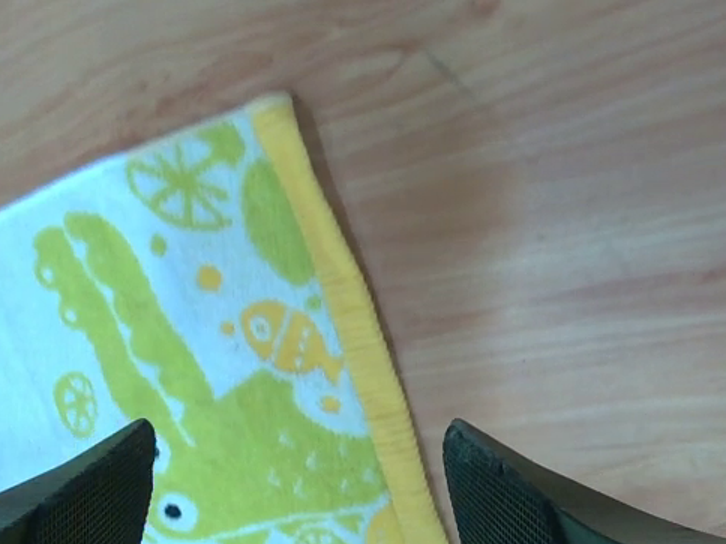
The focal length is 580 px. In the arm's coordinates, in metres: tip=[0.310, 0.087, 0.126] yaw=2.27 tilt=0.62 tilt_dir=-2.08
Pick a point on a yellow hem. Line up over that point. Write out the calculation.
Yellow hem: at (272, 113)
Going straight down, the gripper lands at: (362, 335)
Offset right in the image ~ -0.039 m
Offset up in the image ~ 0.089 m
Image right, in the arm's axes = (cos(yaw), sin(yaw)) = (cos(2.27), sin(2.27)) = (-0.644, 0.765)
Image up, in the arm's axes = (-sin(yaw), cos(yaw)) = (-0.765, -0.644)
Move = offset right * image right + offset up * image up = -0.039 * (-0.644, 0.765) + 0.089 * (-0.765, -0.644) = (-0.043, -0.087) m
Goal = tip + move = (0.310, 0.087) + (-0.043, -0.087) = (0.267, 0.000) m
Length of the move = sqrt((-0.043)**2 + (-0.087)**2) = 0.097 m
Already lined up (within 0.02 m)? 0.097 >= 0.02, so no
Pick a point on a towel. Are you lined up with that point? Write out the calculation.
Towel: at (176, 285)
Going straight down, the gripper lands at: (362, 335)
Offset right in the image ~ -0.086 m
Offset up in the image ~ 0.017 m
Image right, in the arm's axes = (cos(yaw), sin(yaw)) = (cos(2.27), sin(2.27)) = (-0.644, 0.765)
Image up, in the arm's axes = (-sin(yaw), cos(yaw)) = (-0.765, -0.644)
Move = offset right * image right + offset up * image up = -0.086 * (-0.644, 0.765) + 0.017 * (-0.765, -0.644) = (0.042, -0.077) m
Goal = tip + move = (0.310, 0.087) + (0.042, -0.077) = (0.352, 0.010) m
Length of the move = sqrt(0.042**2 + (-0.077)**2) = 0.088 m
Lined up (within 0.02 m)? 0.088 >= 0.02, so no
